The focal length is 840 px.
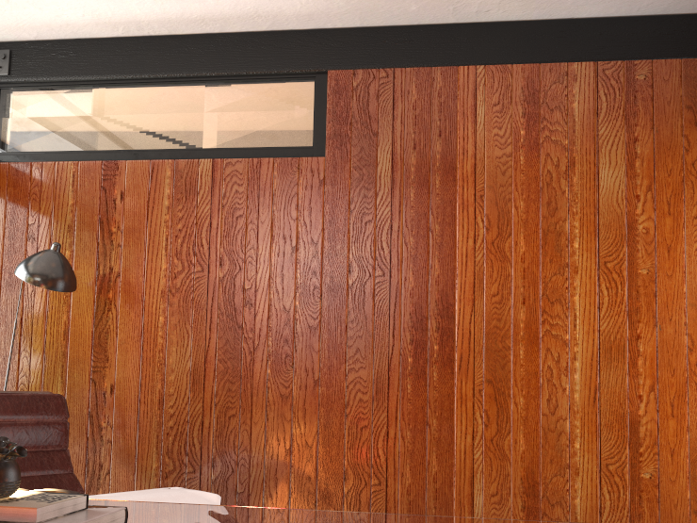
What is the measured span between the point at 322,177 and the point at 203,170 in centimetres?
56

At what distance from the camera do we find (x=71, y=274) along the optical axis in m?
3.52

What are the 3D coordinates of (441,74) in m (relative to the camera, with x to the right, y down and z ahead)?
(0.42, -0.84, 3.80)

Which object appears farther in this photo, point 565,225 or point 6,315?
point 6,315

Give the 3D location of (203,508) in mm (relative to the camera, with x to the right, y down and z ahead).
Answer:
(-345, 588, 1961)

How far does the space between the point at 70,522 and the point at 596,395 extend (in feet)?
8.34

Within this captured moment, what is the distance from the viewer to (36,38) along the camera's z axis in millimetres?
4079

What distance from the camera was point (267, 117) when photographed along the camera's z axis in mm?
3919

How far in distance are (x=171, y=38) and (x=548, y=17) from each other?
68.4 inches

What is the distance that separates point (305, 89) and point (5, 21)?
1.43m

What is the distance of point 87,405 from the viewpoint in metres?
3.79

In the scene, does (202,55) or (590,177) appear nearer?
(590,177)

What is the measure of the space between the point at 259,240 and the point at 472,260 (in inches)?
37.8

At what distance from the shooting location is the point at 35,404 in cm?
337

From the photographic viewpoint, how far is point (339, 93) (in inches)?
152

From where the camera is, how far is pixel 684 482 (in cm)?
341

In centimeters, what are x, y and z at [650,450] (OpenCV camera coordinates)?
(125, 78, 344)

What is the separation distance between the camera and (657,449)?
3441 mm

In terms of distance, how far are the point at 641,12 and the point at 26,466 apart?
10.5 feet

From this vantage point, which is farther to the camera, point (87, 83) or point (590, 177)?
point (87, 83)

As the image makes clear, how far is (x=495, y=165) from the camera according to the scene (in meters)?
3.71
